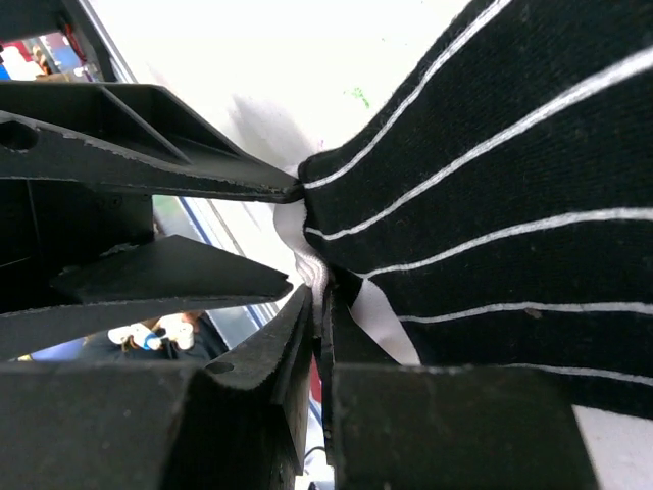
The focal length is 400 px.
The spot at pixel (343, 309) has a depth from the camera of 12 centimetres.
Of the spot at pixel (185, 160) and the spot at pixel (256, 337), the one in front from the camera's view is the spot at pixel (256, 337).
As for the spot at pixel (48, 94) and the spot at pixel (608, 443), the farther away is the spot at pixel (48, 94).
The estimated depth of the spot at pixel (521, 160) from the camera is 7 centimetres.
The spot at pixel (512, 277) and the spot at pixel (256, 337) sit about 6 centimetres from each other.
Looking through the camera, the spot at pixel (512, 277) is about 8 centimetres away.
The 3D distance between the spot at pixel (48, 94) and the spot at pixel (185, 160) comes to 5 centimetres.
